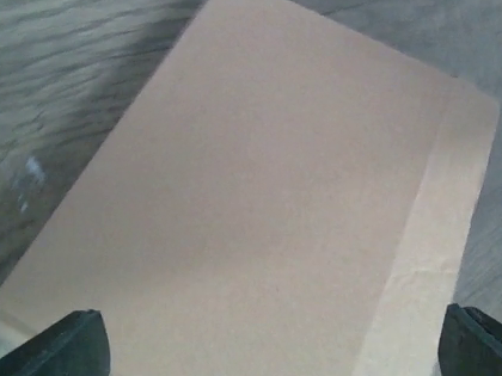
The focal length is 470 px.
fingertip-to-corrugated brown paper box at pixel (262, 232) distance: 9.7 centimetres
